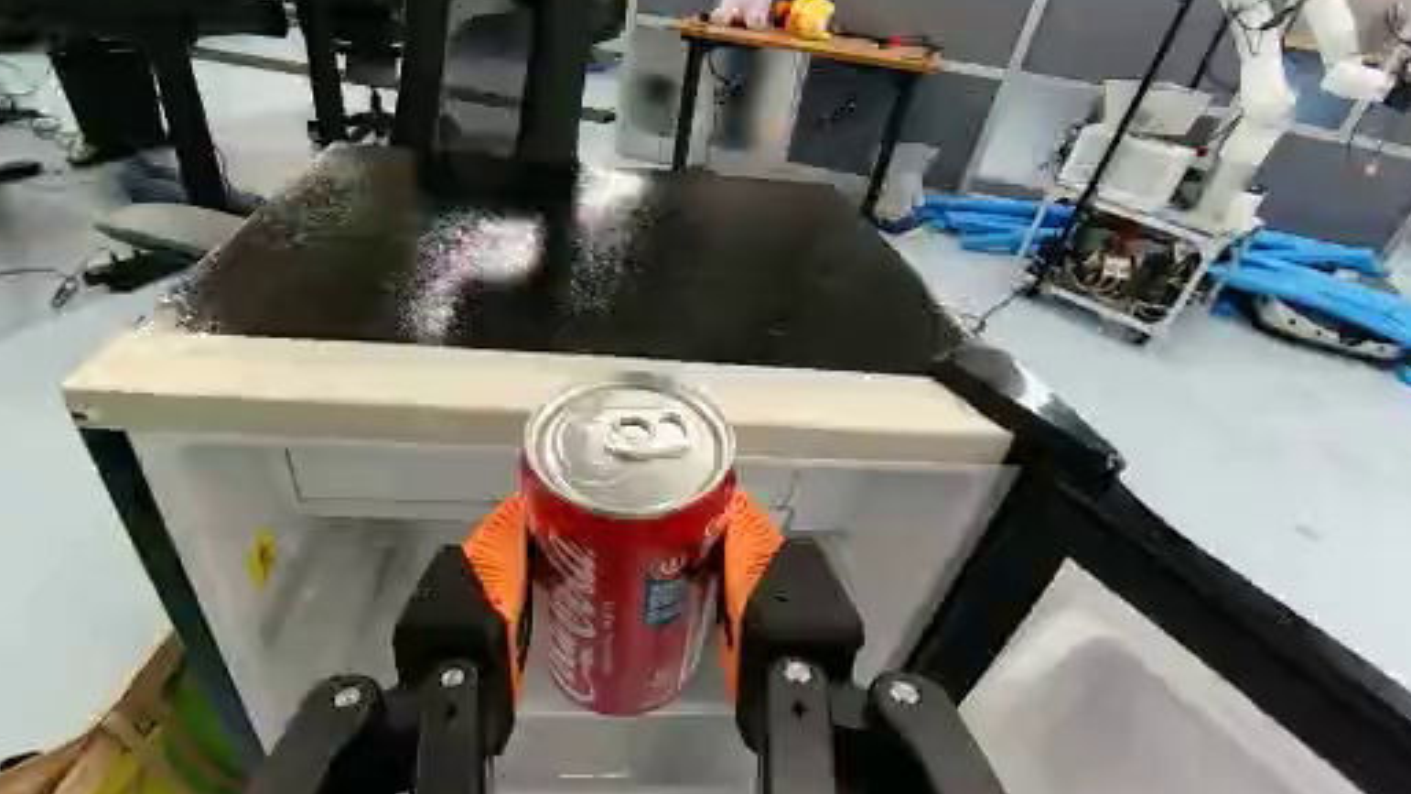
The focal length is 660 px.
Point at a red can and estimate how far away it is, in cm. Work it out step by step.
Pixel: (619, 605)
Edges: (536, 543), (715, 543)
Size in pixels = 715 - 536 = 179 px
Physical size ≈ 4.6 cm
Depth = focal length × physical size / size in pixels = 660 × 4.6 / 179 = 17.0 cm
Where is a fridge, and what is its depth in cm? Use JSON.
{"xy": [251, 377], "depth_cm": 29.2}
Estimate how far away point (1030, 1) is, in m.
2.605
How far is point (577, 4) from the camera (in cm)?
74.8
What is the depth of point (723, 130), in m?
3.296
